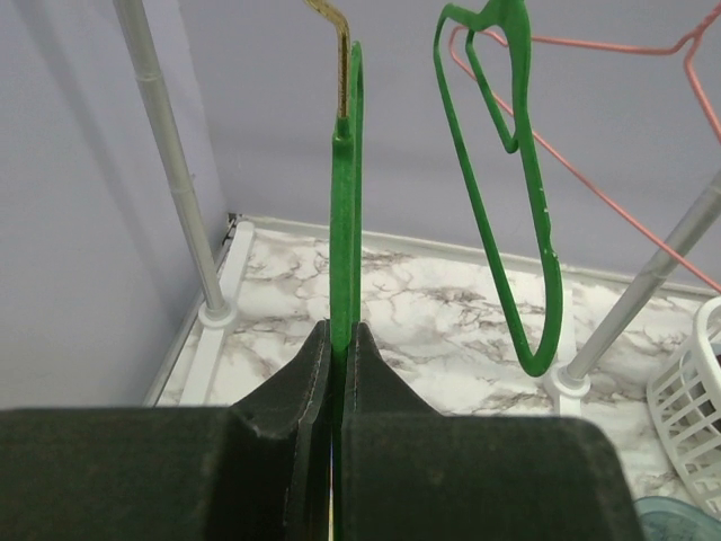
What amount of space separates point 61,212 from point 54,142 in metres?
0.06

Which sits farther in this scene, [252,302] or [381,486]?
[252,302]

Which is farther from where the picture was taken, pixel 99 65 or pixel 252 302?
pixel 252 302

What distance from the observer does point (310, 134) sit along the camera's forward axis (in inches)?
26.43

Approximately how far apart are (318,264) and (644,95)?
20.30 inches

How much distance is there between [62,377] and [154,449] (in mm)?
503

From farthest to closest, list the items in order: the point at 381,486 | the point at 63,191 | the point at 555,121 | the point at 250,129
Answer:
the point at 250,129 > the point at 555,121 > the point at 63,191 > the point at 381,486

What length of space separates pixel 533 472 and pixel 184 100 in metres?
0.68

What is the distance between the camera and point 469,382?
0.62 m

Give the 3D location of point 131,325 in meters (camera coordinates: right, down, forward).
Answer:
(-0.289, 0.061, 0.545)

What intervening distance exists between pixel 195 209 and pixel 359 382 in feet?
1.44

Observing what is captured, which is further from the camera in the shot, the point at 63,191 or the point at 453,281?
the point at 453,281

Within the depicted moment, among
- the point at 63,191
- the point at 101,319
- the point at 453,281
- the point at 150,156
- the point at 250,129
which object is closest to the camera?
the point at 63,191

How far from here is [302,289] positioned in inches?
27.73

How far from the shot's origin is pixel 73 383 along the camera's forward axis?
454 millimetres

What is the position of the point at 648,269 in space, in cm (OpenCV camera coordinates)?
(28.3, -0.6, 43.5)

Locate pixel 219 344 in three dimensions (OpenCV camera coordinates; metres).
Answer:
(-0.200, 0.095, 0.611)

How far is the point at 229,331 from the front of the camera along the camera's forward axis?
63.6 cm

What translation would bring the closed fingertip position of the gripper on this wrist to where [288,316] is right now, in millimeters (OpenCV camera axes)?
(-107, 42, 522)

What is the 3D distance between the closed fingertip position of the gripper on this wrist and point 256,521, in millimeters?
102

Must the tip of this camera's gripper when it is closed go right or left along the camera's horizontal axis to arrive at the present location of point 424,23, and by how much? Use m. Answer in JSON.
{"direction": "right", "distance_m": 0.080}

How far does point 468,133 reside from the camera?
0.63 metres

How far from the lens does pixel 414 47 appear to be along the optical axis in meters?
0.56

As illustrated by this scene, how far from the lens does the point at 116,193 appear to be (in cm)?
47.8

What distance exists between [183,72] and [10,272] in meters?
0.36

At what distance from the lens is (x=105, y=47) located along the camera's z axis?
0.42 metres

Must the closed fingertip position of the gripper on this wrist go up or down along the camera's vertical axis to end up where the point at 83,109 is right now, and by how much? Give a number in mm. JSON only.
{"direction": "up", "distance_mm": 174}
